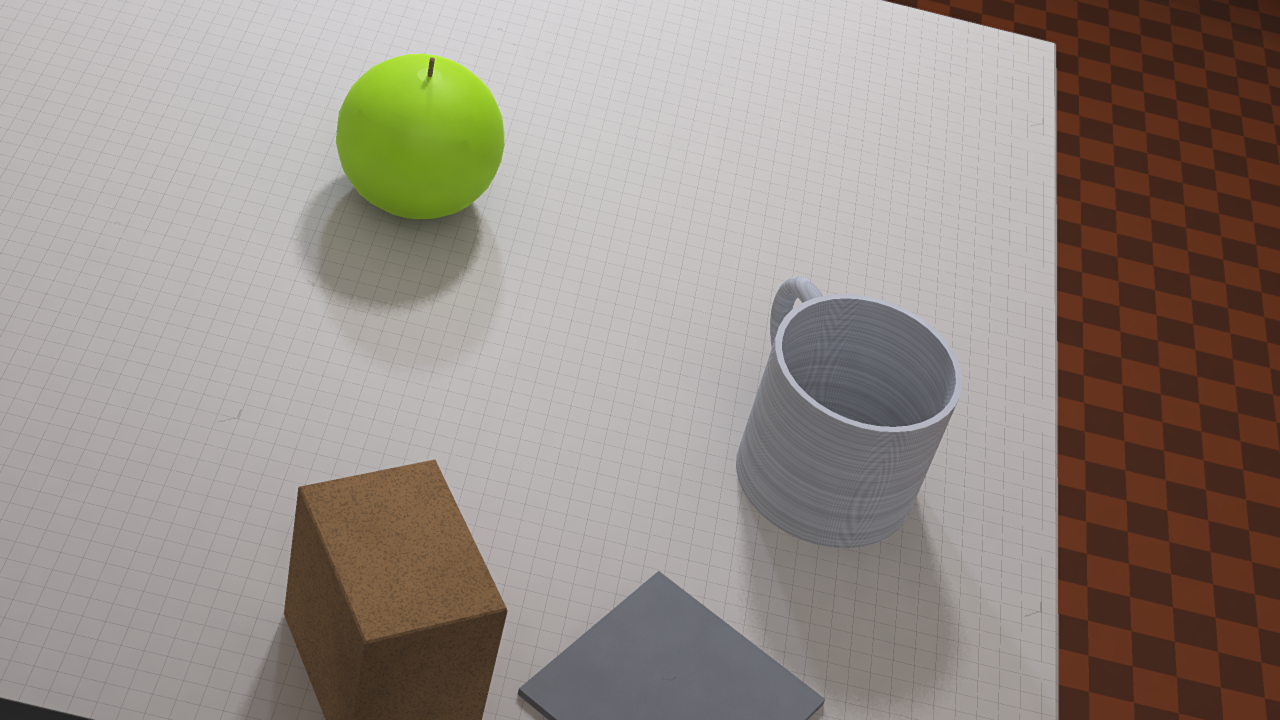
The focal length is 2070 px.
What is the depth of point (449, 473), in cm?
92.9
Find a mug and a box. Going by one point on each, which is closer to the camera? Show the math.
Mug: pixel (858, 379), depth ≈ 98.0 cm
Box: pixel (392, 598), depth ≈ 77.0 cm
Depths: 77.0 < 98.0
Closer to the camera: box
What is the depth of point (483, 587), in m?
0.782
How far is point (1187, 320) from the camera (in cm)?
209.2
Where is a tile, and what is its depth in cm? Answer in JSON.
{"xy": [666, 668], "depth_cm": 87.0}
